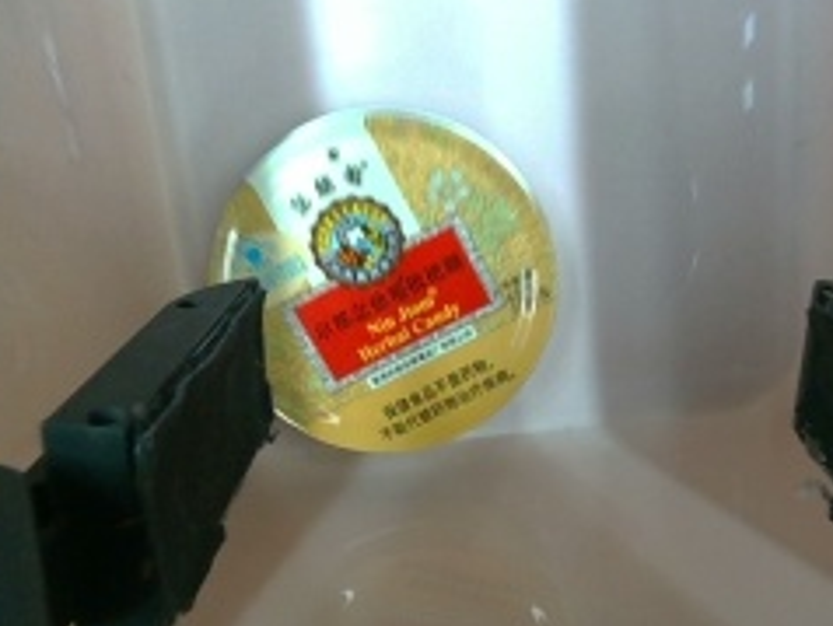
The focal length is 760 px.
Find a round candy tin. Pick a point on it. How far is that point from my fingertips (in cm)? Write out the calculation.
Where the fingertips would meet: pixel (524, 319), depth: about 11.2 cm
Round candy tin: pixel (386, 232), depth: about 14.6 cm
Ahead = object depth - fingertip depth = 14.6 - 11.2 = 3.4 cm
Right of the fingertips: about -2.4 cm
Down from the fingertips: about -1.5 cm
Distance = sqrt(ahead^2 + right^2 + down^2) = sqrt(3.4^2 + (-2.4)^2 + (-1.5)^2) = 4.4 cm
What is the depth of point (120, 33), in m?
0.159
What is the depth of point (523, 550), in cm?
14.3
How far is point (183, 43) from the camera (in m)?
0.160
